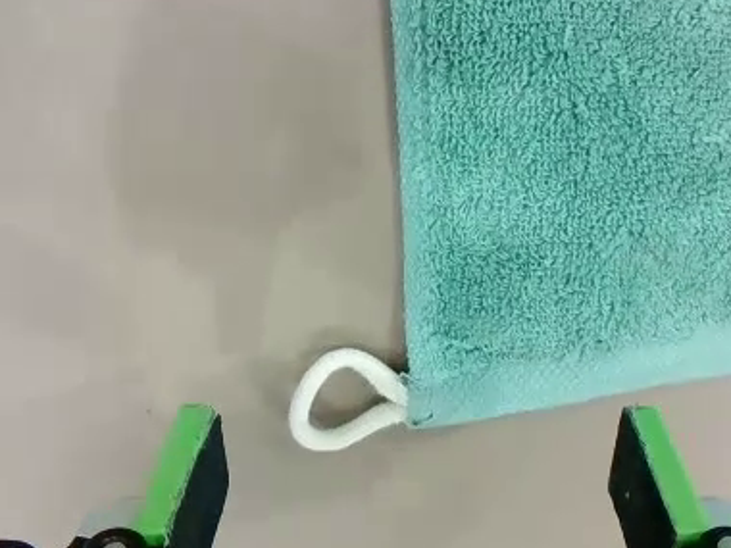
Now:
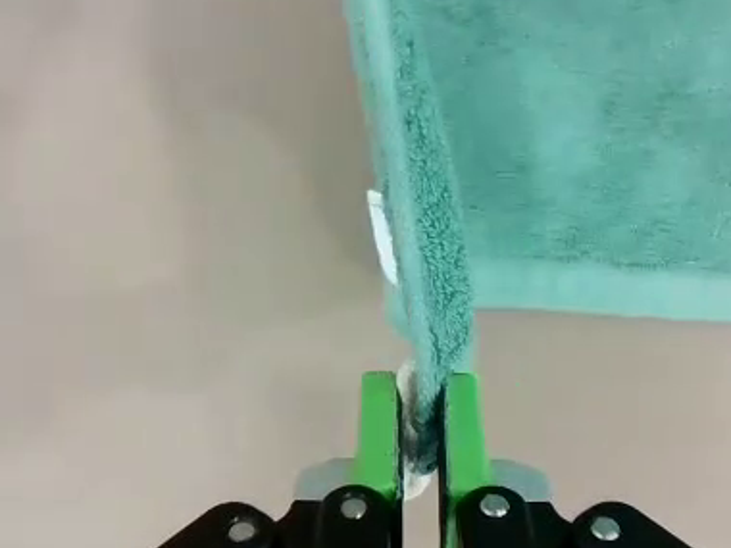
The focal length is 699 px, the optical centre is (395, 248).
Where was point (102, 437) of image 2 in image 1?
out of view
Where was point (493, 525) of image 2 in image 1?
on the gripper
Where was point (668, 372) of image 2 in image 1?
out of view
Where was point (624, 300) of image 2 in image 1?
out of view
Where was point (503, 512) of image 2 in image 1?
on the gripper
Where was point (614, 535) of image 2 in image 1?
on the gripper
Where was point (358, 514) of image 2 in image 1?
on the gripper
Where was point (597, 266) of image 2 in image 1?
out of view
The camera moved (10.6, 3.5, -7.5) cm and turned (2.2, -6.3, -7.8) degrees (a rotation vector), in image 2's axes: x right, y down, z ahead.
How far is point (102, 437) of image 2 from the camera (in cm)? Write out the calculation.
Same point in image 1: out of view, so can't triangulate
Depth ≈ 27.7 cm
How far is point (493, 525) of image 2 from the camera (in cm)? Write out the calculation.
Same point in image 1: it moves with the camera, so can't triangulate
Depth ≈ 10.1 cm
